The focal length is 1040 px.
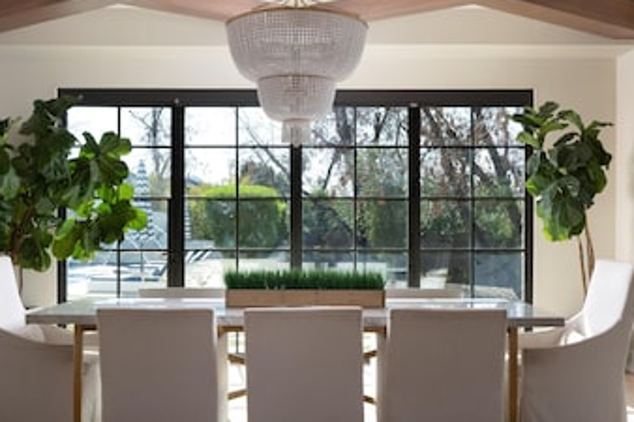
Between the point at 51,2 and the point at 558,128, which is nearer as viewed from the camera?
the point at 51,2

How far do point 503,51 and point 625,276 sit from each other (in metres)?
3.18

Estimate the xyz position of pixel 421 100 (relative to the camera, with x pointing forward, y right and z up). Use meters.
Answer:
(8.54, 0.85, 0.91)

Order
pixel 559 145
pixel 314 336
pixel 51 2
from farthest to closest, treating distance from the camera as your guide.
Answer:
1. pixel 559 145
2. pixel 51 2
3. pixel 314 336

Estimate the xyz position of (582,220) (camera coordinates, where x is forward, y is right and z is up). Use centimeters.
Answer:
(764, 193, -7)

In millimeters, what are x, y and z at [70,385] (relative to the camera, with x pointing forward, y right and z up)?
(5127, -1206, -851)

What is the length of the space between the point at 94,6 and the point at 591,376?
3768 millimetres

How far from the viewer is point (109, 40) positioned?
779cm

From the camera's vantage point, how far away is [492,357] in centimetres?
483

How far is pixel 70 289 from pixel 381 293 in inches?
153

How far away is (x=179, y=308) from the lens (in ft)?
16.0

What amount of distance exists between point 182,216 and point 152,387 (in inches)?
152

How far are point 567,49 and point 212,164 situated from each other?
297cm

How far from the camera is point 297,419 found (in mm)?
4779

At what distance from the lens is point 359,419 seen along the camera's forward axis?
4.79 m

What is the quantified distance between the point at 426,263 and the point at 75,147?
9.91 feet

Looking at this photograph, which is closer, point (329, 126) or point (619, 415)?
point (619, 415)

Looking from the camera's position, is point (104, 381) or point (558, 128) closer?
point (104, 381)

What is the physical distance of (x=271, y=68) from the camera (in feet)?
16.8

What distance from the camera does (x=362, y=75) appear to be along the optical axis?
8.47m

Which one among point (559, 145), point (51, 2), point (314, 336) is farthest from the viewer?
point (559, 145)

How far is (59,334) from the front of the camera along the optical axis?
5924 millimetres

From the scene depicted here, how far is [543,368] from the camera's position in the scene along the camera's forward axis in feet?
16.8
